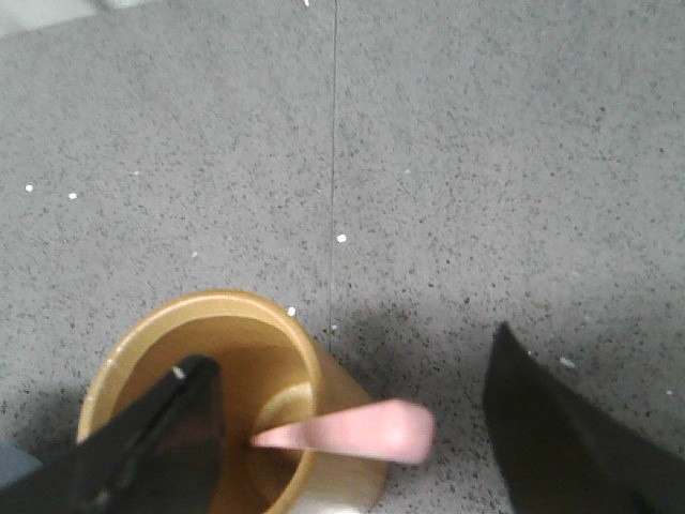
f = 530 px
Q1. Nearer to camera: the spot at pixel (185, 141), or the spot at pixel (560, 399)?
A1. Should be the spot at pixel (560, 399).

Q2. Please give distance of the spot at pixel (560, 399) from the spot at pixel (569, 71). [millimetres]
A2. It comes to 315 mm.

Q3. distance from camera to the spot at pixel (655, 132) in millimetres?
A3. Roughly 312 mm.

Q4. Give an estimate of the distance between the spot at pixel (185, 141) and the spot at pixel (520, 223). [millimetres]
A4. Somewhere around 253 mm.

